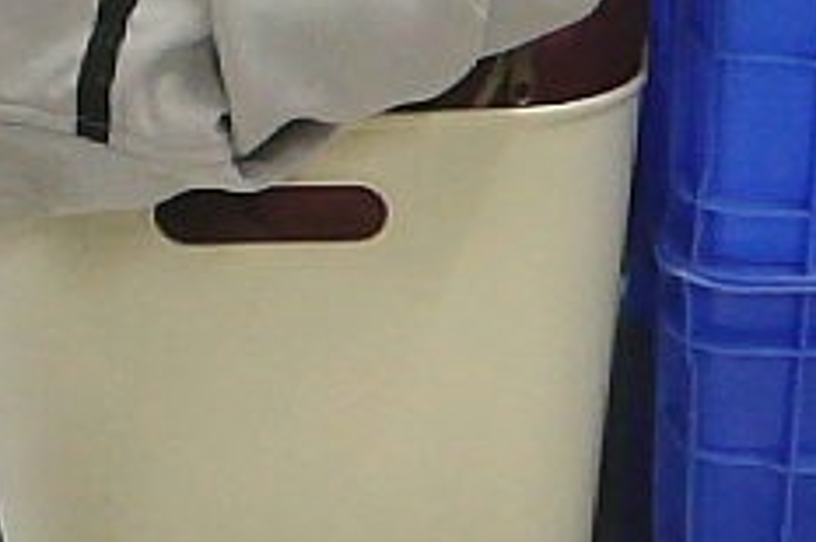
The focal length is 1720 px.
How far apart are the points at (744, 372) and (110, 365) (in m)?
0.225
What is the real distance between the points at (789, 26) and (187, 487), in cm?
26.7
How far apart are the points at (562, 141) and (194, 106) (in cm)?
15.0
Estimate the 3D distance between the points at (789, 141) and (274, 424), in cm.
20.6
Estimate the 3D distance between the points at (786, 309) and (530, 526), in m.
0.125
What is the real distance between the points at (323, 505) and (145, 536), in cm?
6.7
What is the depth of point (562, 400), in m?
0.622
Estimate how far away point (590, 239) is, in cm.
59.8
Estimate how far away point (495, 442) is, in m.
0.618
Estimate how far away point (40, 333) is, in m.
0.590
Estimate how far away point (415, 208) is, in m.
0.578
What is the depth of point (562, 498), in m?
0.641
